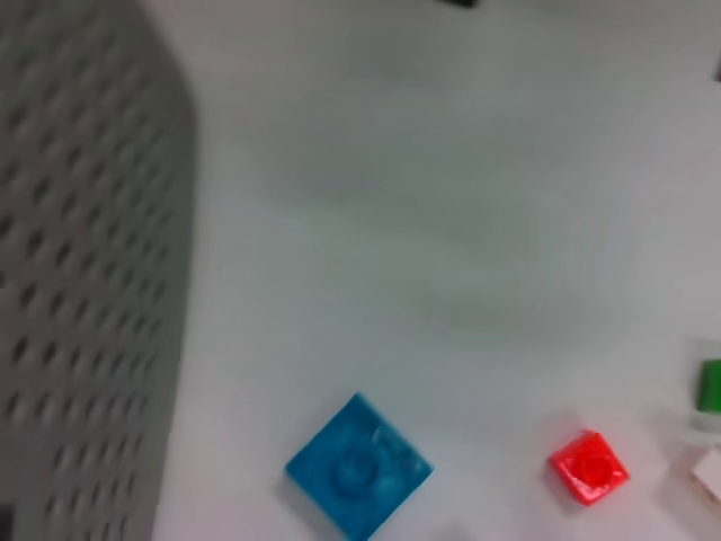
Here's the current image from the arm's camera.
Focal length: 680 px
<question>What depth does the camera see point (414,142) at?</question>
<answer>~22.9 cm.</answer>
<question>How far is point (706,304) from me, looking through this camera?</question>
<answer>~21.5 cm.</answer>
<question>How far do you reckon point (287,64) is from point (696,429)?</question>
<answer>~17.5 cm.</answer>
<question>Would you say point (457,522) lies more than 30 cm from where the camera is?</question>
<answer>No.</answer>
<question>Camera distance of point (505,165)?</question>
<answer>~22.6 cm.</answer>
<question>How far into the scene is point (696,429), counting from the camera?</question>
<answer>~20.8 cm.</answer>
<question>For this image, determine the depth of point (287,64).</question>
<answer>~23.6 cm.</answer>
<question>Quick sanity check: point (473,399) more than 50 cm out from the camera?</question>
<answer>No.</answer>
